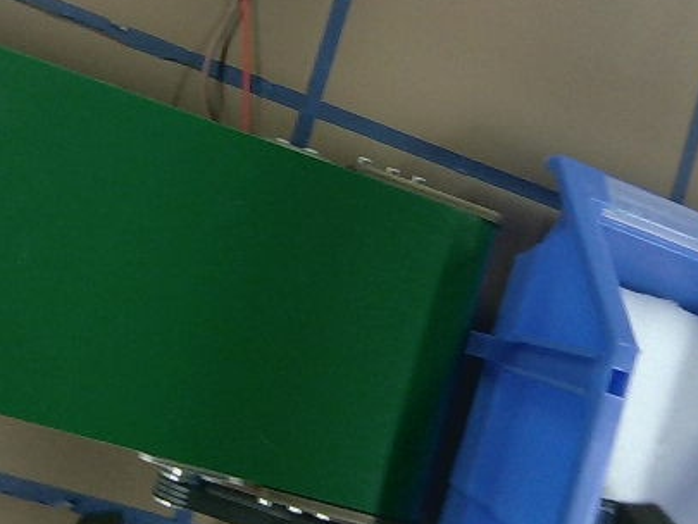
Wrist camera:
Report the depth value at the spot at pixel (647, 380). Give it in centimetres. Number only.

46.7

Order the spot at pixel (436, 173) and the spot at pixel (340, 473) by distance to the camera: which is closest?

spot at pixel (340, 473)

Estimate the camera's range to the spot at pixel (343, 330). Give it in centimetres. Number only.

37.9

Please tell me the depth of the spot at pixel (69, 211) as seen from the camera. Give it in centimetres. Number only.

34.5

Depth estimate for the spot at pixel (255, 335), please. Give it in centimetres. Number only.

36.8

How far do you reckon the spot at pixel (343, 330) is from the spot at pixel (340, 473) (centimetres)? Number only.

6.6

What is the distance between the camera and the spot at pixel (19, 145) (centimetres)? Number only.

33.9

